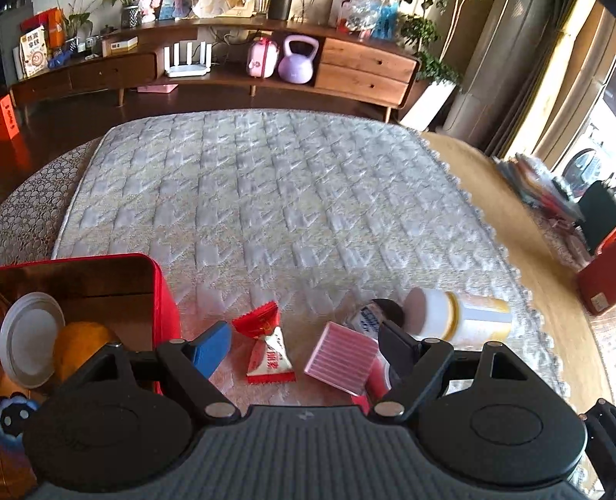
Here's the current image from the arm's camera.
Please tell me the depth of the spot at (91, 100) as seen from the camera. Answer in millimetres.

1281

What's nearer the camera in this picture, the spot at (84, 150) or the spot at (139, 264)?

spot at (139, 264)

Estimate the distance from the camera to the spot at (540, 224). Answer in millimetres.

411

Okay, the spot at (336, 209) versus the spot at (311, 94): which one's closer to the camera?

spot at (336, 209)

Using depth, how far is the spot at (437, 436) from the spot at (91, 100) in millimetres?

2159

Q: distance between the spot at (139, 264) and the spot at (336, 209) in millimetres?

207

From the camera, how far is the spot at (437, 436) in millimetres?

46

